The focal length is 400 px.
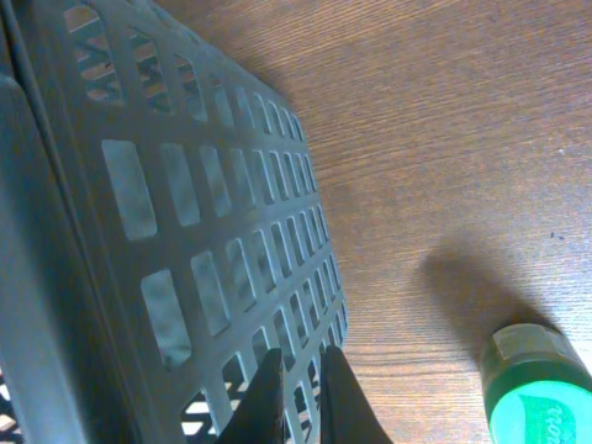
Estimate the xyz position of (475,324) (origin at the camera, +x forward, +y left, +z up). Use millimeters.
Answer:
(304, -139, -79)

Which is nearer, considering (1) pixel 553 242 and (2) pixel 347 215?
(1) pixel 553 242

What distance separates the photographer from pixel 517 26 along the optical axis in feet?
0.863

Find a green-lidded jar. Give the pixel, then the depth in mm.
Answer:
(546,395), 215 mm

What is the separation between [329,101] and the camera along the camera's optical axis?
31.8 cm

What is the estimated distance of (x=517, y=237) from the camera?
28.3cm

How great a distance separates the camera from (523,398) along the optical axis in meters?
0.220

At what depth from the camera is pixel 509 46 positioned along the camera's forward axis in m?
0.267

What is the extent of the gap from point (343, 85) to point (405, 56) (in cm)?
5.0

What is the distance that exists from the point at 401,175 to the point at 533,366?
15.5 centimetres

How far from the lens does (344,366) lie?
8.1 centimetres

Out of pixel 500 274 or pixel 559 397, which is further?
pixel 500 274

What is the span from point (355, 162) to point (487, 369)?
0.176 m

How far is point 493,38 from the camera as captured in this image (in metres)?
0.269

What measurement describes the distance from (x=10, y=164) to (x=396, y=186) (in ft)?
0.892

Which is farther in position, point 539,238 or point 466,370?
point 466,370

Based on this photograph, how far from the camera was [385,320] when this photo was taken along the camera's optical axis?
1.081ft

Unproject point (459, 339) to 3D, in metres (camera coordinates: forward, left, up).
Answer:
(0.310, -0.129, -0.093)
